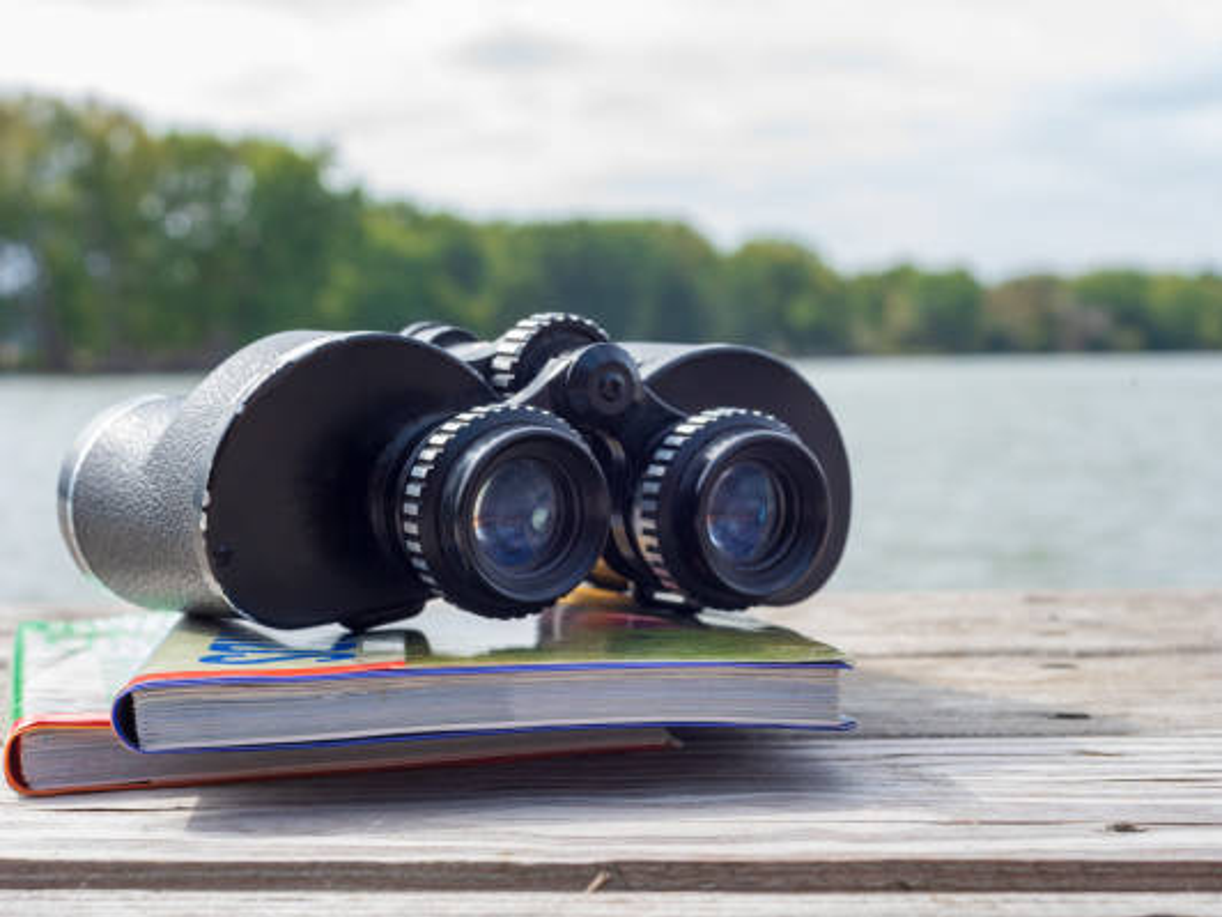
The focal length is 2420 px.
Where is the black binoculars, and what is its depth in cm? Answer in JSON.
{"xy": [460, 479], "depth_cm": 52.4}
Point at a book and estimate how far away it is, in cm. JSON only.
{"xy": [472, 676], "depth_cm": 51.2}
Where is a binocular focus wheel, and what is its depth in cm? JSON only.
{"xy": [540, 345], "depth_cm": 59.9}
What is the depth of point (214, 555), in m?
0.54
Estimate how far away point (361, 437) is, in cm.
55.6
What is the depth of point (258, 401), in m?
0.54
